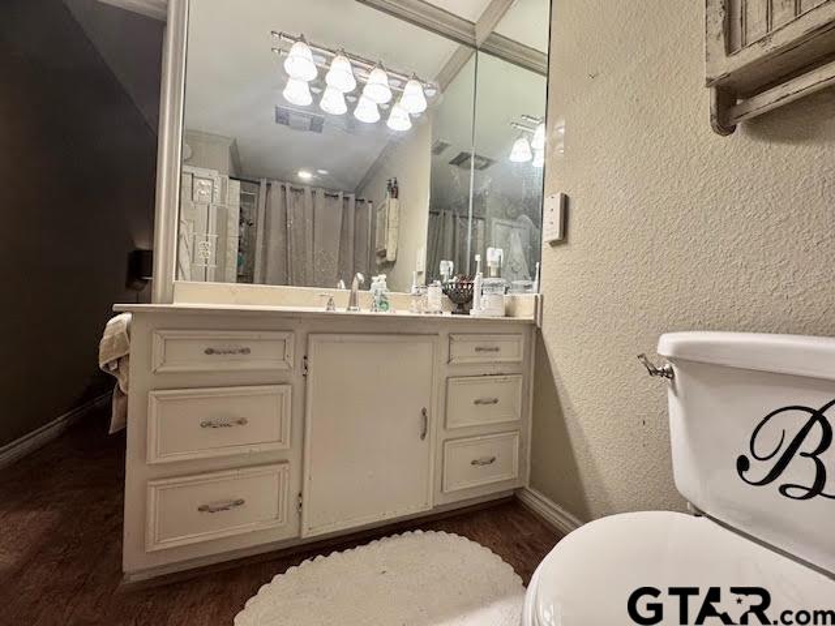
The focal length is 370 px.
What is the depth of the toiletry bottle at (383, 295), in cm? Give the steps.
Edge pixels: (379, 274), (384, 312)
Physical span ~ 16.5 cm
Span in pixels = sqrt((384 - 379)**2 + (312 - 274)**2) = 38 px
Distance = focal length * physical span / span in pixels = 370 * 16.5 / 38 = 160.7 cm
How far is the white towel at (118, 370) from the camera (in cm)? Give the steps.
Edge pixels: (116, 315), (111, 434)
Physical span ~ 33.2 cm
Span in pixels = sqrt((116 - 111)**2 + (434 - 315)**2) = 119 px
Distance = focal length * physical span / span in pixels = 370 * 33.2 / 119 = 103.2 cm
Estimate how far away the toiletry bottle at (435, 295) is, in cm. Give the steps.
Edge pixels: (435, 280), (435, 314)
Physical span ~ 15.4 cm
Span in pixels = 314 - 280 = 34 px
Distance = focal length * physical span / span in pixels = 370 * 15.4 / 34 = 167.6 cm
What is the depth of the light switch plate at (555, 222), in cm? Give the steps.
Edge pixels: (557, 192), (554, 245)
Physical span ~ 19.4 cm
Span in pixels = sqrt((557 - 554)**2 + (245 - 192)**2) = 53 px
Distance = focal length * physical span / span in pixels = 370 * 19.4 / 53 = 135.4 cm
